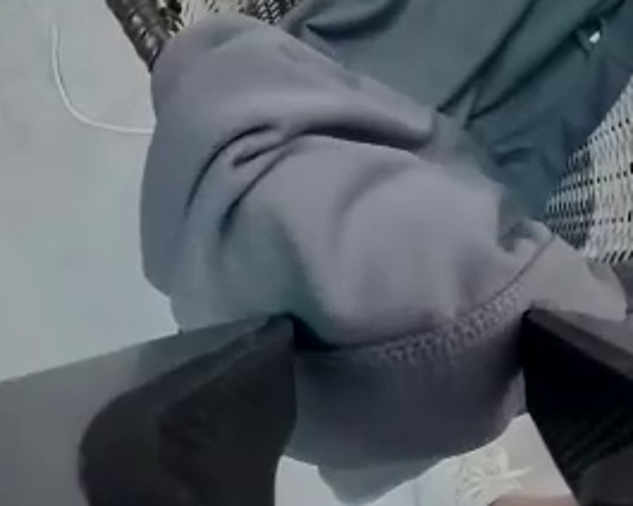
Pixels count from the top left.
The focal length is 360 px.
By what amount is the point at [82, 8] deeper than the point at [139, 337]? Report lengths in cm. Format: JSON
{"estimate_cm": 8.0}
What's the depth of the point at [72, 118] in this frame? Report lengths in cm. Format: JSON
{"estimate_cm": 54.6}
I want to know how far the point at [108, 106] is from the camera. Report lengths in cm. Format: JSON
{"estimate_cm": 55.0}
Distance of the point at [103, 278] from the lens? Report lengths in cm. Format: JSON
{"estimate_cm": 51.2}
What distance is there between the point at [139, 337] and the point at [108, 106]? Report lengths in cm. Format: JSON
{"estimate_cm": 36.1}
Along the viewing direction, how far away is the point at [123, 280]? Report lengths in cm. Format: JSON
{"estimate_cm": 51.2}
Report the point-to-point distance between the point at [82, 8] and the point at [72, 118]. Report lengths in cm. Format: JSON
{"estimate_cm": 26.0}
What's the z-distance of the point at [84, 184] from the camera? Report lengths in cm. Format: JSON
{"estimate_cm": 53.0}
